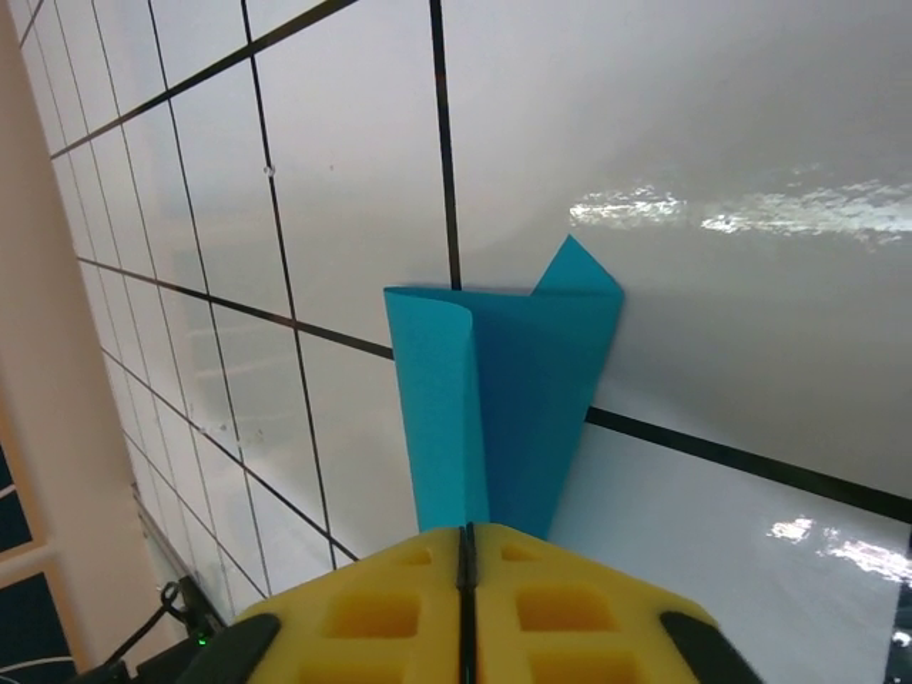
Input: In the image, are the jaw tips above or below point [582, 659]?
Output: Above
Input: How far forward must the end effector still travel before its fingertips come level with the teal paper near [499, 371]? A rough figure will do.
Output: Approximately 4 cm
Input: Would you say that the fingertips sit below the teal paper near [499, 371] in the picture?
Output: Yes
